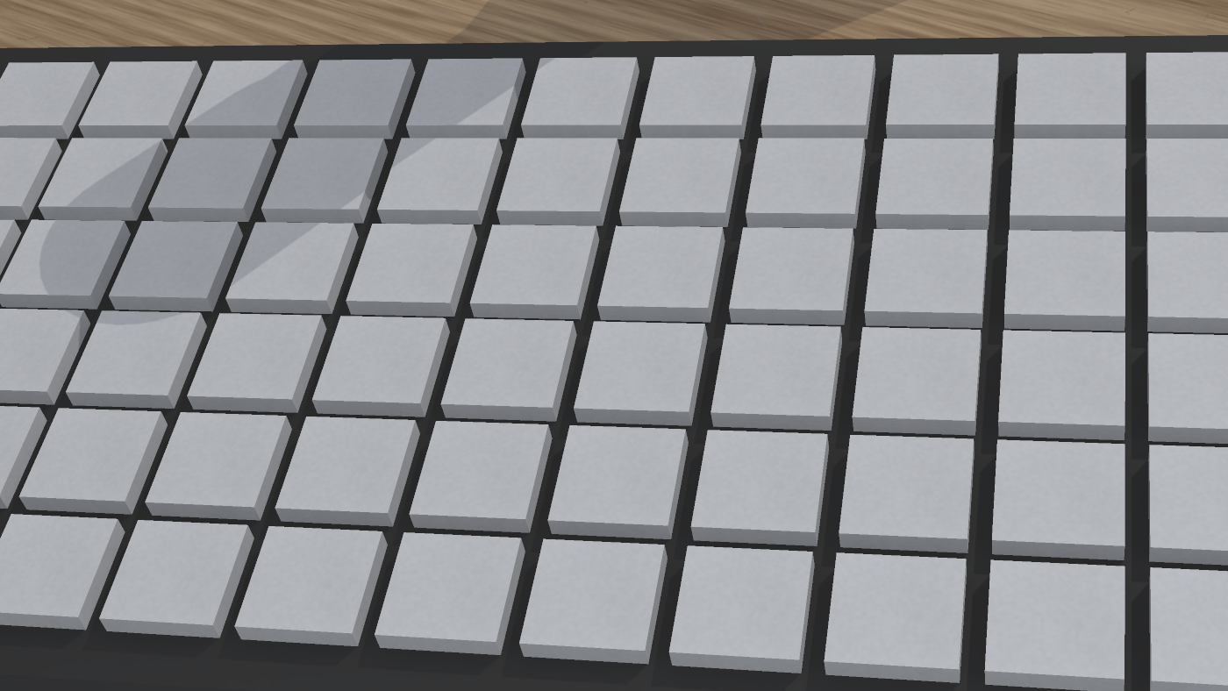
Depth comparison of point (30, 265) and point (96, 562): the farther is point (30, 265).
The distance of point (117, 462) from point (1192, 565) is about 145 millimeters.
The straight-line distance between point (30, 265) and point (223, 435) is 53 millimeters.
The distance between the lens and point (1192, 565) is 245 millimeters.
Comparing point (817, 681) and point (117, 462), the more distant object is point (117, 462).
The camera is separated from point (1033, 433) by 261 millimeters.
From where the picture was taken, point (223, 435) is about 279 millimeters away.
